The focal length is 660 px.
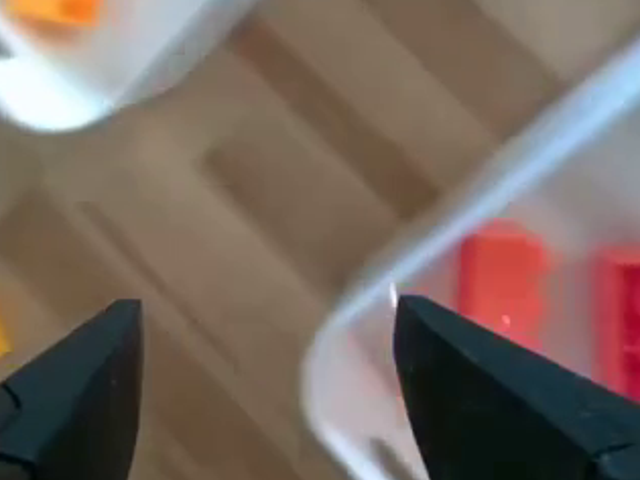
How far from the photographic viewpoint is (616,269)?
0.23 meters

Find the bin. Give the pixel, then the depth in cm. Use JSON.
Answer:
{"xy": [567, 210], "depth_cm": 24.9}

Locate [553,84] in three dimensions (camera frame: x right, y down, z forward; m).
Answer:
(0.080, -0.055, 0.244)

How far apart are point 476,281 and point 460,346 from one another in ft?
0.49

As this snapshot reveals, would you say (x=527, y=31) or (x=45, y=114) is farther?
(x=527, y=31)

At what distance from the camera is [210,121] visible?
0.25 m

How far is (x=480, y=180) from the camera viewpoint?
0.812 ft

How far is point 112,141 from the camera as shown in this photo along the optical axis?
0.26 metres

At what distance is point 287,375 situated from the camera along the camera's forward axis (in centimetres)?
27.3

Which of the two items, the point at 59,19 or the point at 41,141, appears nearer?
the point at 59,19

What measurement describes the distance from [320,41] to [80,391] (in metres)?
0.20

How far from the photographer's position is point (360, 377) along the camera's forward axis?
26.8 centimetres

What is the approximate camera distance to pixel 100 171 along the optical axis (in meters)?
0.26

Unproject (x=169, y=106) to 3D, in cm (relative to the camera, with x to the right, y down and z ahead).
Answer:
(-5.9, -5.2, 25.2)

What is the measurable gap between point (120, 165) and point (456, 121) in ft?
0.42

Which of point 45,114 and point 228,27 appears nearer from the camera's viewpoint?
point 45,114

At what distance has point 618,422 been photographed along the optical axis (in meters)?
0.07

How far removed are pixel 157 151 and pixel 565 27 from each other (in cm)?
15.4
